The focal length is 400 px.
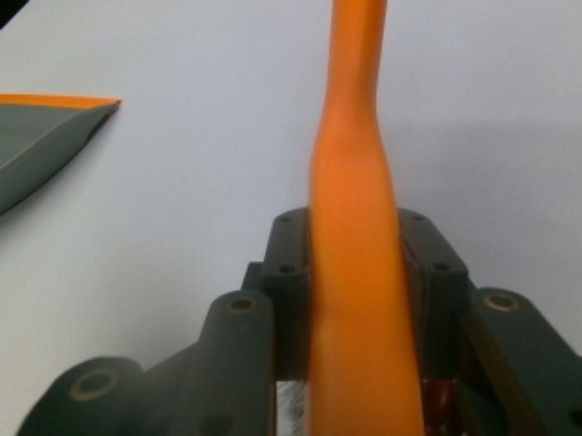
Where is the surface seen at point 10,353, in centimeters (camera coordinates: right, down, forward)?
(-13.2, 6.4, 19.3)

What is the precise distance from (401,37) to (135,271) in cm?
19.0

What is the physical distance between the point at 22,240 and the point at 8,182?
0.035m

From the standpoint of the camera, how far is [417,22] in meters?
0.223

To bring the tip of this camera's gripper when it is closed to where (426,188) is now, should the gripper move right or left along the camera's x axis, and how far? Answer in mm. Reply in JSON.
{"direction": "right", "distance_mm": 42}

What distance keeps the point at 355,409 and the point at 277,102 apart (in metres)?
0.190

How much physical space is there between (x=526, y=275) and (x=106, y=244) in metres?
0.195

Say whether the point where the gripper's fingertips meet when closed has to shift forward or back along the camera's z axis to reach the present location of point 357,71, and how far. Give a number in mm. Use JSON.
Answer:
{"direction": "back", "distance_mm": 25}

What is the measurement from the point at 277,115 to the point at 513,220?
0.132 m

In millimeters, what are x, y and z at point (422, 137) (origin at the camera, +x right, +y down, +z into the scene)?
(61, -38, 180)

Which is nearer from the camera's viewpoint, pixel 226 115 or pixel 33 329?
pixel 33 329

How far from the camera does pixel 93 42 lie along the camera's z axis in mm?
348

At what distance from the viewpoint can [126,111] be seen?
0.273 metres

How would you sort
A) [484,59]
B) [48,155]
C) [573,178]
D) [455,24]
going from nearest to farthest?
[573,178] < [484,59] < [455,24] < [48,155]

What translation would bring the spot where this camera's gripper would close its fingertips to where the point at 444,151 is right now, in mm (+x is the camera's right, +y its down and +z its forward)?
(53, -36, 60)

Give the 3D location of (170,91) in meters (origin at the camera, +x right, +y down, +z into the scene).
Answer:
(-0.080, -0.084, 0.268)

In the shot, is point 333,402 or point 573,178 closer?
point 333,402

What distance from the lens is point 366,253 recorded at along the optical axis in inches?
2.83

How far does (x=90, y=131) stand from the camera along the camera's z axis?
26.6cm

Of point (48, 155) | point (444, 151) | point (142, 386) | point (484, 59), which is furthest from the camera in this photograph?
point (48, 155)

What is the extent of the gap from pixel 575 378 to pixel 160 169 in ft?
0.710

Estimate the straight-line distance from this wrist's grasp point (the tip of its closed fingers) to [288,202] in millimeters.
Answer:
77

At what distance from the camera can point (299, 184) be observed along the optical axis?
0.620ft

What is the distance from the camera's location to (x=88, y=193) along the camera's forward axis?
239 mm

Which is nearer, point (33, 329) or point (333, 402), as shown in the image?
point (333, 402)

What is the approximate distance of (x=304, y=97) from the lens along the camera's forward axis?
0.724ft

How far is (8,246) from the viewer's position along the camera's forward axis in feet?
0.778
